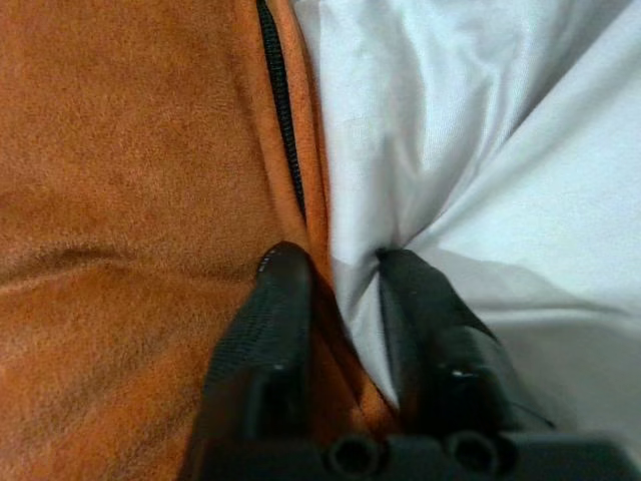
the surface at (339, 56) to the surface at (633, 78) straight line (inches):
2.6
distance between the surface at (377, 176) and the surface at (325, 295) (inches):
1.2
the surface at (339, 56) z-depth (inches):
4.0
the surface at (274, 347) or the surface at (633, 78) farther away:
surface at (633, 78)
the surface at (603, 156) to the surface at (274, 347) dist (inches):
3.3
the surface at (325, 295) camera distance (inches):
3.8
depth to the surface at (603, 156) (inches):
3.5
